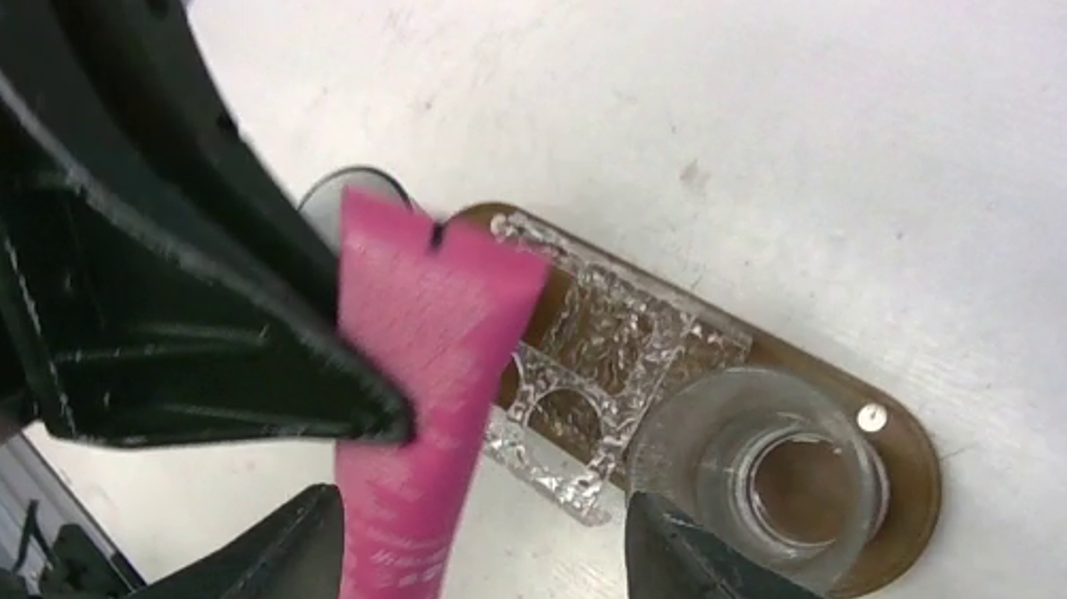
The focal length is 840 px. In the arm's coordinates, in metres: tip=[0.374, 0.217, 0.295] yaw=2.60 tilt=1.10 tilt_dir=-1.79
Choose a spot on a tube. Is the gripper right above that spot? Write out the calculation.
Tube: at (438, 298)
Spot straight below the gripper: (800, 518)
Error right in the picture ≈ -0.015 m
Error up in the picture ≈ 0.043 m
Picture right, in the arm's axes = (cos(yaw), sin(yaw)) = (cos(2.60), sin(2.60)) = (-0.857, 0.516)
Picture up, in the arm's axes = (-sin(yaw), cos(yaw)) = (-0.516, -0.857)
Move = error right · picture right + error up · picture up = -0.015 · (-0.857, 0.516) + 0.043 · (-0.516, -0.857) = (-0.009, -0.045) m
New position = tip + move = (0.374, 0.217) + (-0.009, -0.045) = (0.365, 0.172) m
Distance to move = √((-0.009)² + (-0.045)²) = 0.046 m
Lined up (within 0.02 m)? 0.046 ≥ 0.02, so no
